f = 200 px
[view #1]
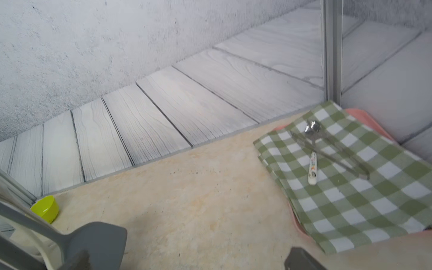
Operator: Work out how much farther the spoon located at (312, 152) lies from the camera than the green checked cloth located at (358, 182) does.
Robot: roughly 0.072 meters
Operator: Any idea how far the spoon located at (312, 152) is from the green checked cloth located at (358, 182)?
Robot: roughly 0.095 meters
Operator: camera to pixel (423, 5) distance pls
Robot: roughly 0.355 meters
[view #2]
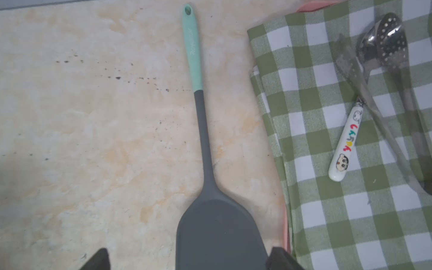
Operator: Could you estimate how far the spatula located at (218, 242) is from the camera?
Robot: roughly 0.217 meters
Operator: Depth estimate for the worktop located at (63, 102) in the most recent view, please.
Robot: roughly 0.248 meters
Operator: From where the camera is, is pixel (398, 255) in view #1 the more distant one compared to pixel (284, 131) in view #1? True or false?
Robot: false
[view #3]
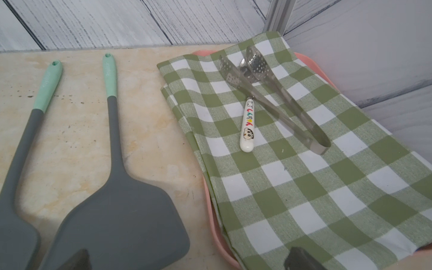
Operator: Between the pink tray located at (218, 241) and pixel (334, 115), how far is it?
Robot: roughly 0.197 meters
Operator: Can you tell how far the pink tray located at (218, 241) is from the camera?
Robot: roughly 0.161 meters
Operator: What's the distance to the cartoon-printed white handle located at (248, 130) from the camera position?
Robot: roughly 0.231 meters
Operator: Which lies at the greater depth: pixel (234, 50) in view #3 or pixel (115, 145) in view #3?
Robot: pixel (234, 50) in view #3
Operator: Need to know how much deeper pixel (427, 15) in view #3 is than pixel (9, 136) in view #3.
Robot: roughly 0.062 meters
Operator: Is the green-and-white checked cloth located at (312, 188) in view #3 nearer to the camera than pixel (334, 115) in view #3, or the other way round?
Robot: the green-and-white checked cloth located at (312, 188) in view #3
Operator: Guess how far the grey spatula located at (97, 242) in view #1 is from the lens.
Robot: roughly 0.293 meters
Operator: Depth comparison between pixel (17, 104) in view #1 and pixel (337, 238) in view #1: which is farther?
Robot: pixel (17, 104) in view #1
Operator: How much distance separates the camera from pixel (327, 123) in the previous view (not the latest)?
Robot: roughly 0.244 meters
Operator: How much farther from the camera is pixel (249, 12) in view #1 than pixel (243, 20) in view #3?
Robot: 0.109 meters
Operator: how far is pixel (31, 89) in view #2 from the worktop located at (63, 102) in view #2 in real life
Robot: roughly 0.052 meters
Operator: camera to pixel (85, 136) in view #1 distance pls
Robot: roughly 0.640 meters
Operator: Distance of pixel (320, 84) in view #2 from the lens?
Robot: roughly 0.246 meters
